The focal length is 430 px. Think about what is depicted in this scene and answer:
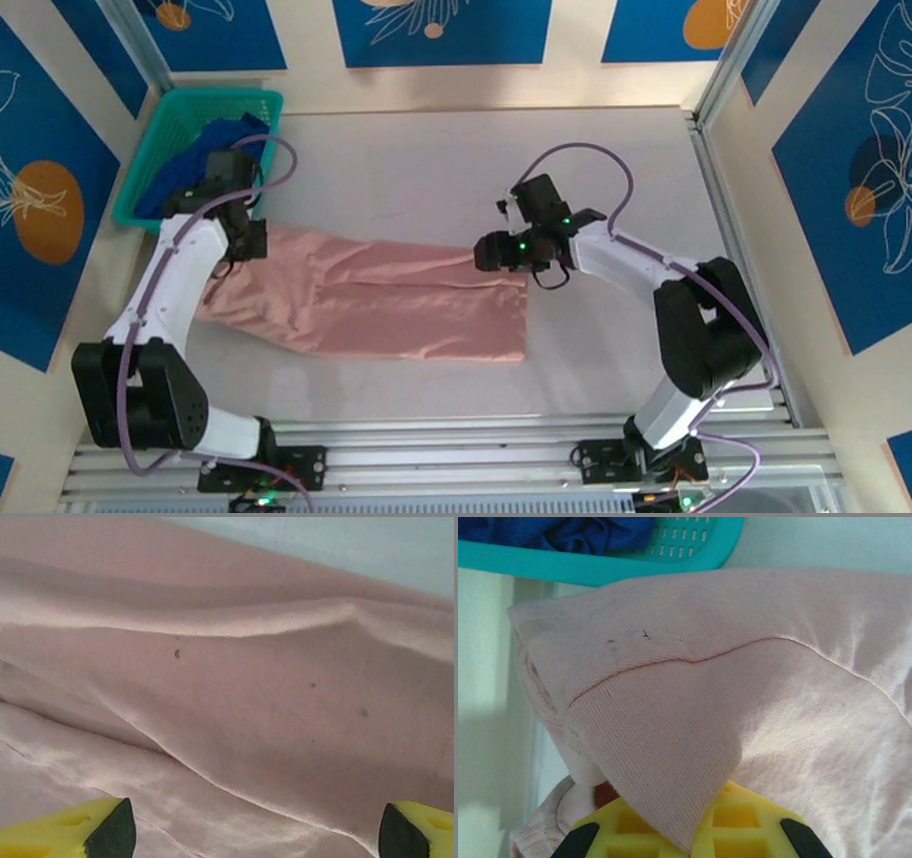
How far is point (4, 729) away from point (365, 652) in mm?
191

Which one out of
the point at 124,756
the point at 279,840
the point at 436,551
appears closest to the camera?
the point at 436,551

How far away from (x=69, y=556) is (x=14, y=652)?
6.1cm

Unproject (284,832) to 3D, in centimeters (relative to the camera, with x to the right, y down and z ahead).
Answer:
(2.2, 5.6, 16.5)

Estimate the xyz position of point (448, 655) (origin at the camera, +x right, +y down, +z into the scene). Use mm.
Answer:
(72, -10, 134)

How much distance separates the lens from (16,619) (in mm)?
226

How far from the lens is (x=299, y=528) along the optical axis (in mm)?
156

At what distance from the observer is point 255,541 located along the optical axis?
0.16 meters

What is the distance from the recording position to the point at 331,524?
0.15m

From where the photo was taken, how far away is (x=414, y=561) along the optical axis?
13.8 centimetres

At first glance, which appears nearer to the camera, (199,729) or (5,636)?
(199,729)

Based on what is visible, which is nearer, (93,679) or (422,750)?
(422,750)

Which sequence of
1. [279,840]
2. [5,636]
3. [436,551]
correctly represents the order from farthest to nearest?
[5,636] > [279,840] > [436,551]

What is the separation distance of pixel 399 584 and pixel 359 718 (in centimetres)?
4.9

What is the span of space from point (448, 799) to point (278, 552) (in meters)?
0.11

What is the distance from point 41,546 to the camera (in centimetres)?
21.8

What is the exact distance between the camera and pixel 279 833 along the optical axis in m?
0.17

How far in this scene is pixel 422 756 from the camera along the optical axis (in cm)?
14.0

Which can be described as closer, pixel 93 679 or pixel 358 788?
pixel 358 788

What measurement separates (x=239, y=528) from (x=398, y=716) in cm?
9.4

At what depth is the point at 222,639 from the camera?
0.17 meters

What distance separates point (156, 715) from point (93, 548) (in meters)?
0.09

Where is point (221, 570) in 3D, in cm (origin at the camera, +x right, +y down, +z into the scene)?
(-0.2, -4.8, 17.1)
